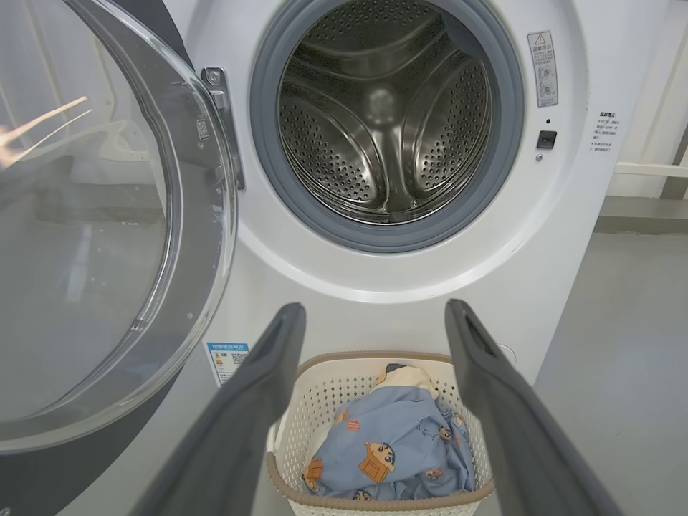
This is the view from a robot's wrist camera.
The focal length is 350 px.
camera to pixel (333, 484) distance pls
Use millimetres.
457 mm
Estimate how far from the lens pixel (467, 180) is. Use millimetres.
455 mm
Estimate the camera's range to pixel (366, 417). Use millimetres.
484 mm
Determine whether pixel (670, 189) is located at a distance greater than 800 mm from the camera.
yes
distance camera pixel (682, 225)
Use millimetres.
1105 mm
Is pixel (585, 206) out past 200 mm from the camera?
yes
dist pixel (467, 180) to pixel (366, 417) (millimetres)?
349 mm
